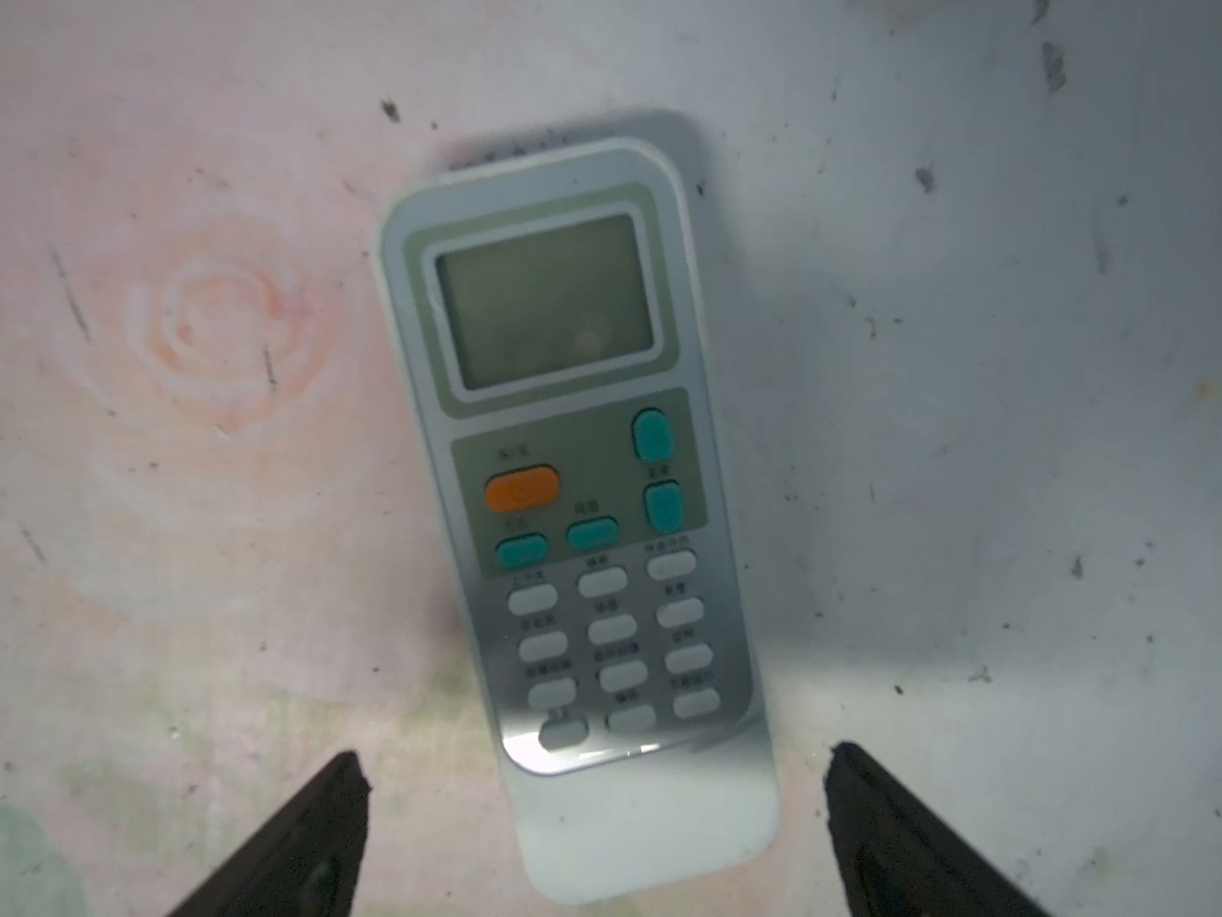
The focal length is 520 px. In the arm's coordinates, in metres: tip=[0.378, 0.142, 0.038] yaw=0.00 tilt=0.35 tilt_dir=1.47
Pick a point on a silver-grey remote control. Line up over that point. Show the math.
Silver-grey remote control: pixel (582, 516)
Spot straight below the gripper: (581, 739)
Error right in the picture: about 0.000 m
Error up in the picture: about 0.044 m
Picture right, in the arm's axes = (cos(yaw), sin(yaw)) = (cos(0.00), sin(0.00)) = (1.000, 0.000)
Picture up, in the arm's axes = (-sin(yaw), cos(yaw)) = (0.000, 1.000)
Move = error right * picture right + error up * picture up = 0.000 * (1.000, 0.000) + 0.044 * (0.000, 1.000) = (0.000, 0.044) m
Goal = tip + move = (0.378, 0.142) + (0.000, 0.044) = (0.378, 0.186) m
Distance to move = sqrt(0.000^2 + 0.044^2) = 0.044 m
Lined up before moving (within 0.02 m)? 0.044 >= 0.02, so no
